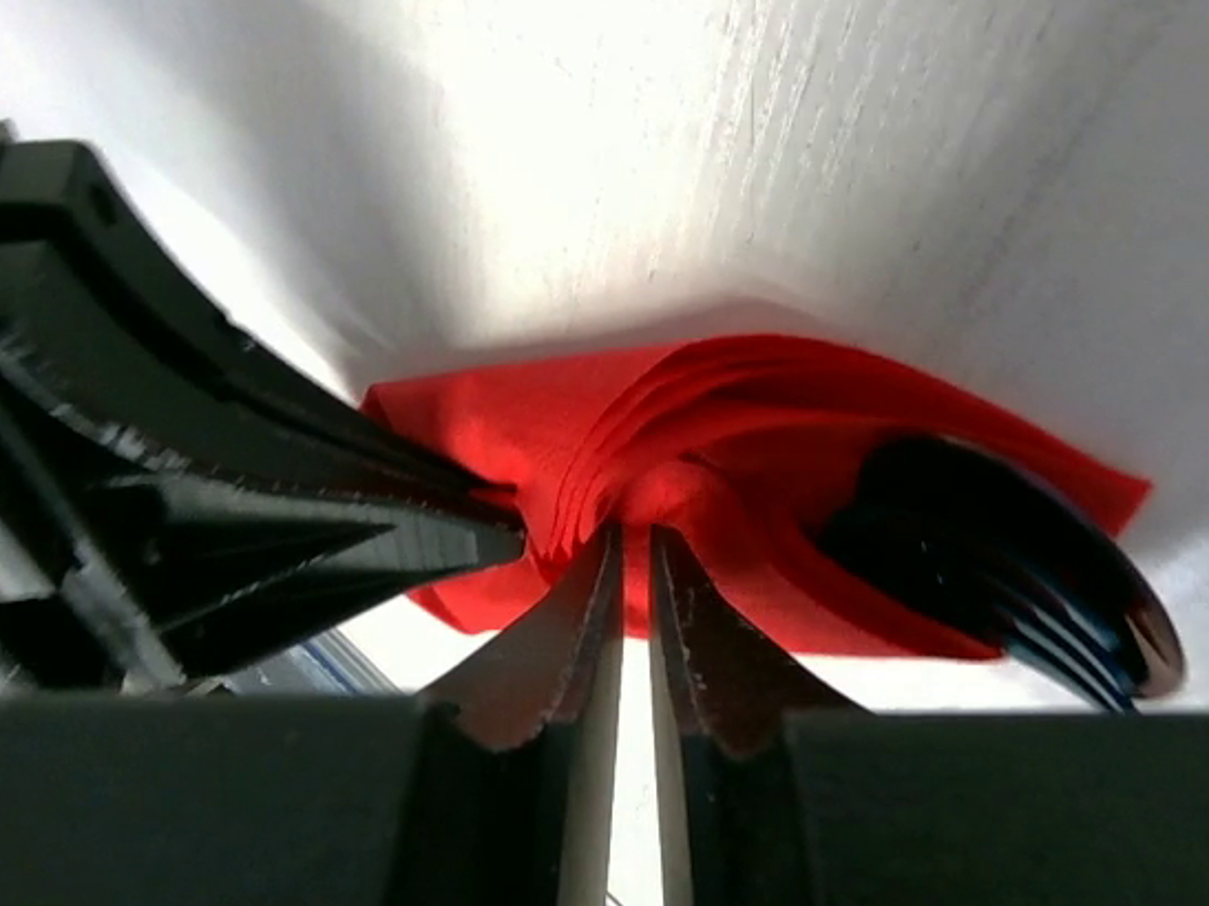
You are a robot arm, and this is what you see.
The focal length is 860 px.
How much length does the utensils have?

Somewhere around 0.048 m.

